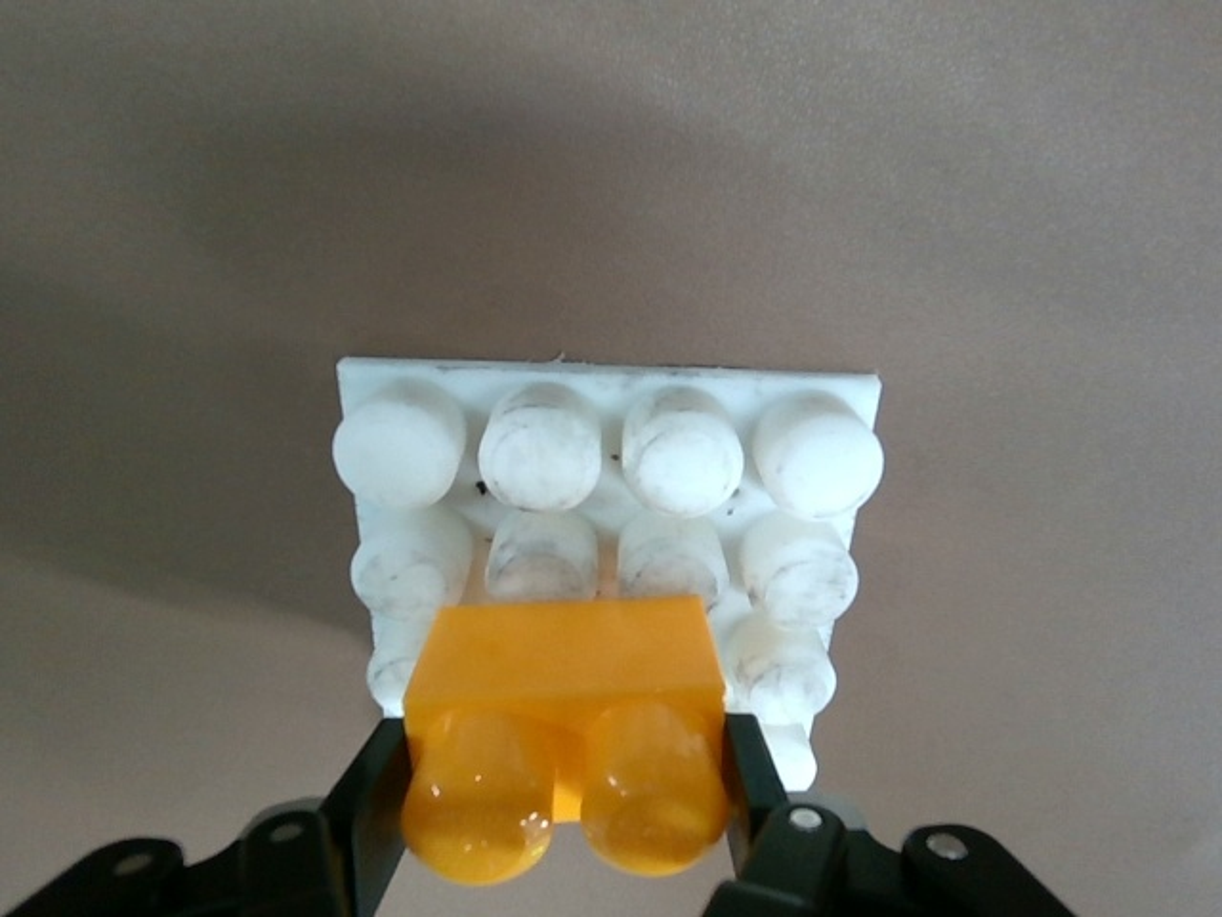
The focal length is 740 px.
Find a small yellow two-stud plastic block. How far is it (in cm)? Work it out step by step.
Pixel: (554, 711)
Edges: (409, 747), (720, 734)
Apparent span = sqrt((720 - 409)**2 + (747 - 734)**2) = 311 px
Physical span ~ 6.0 cm
Depth = focal length * physical span / apparent span = 740 * 6.0 / 311 = 14.3 cm
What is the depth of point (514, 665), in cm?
14.9
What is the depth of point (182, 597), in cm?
20.6
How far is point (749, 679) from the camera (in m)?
0.20
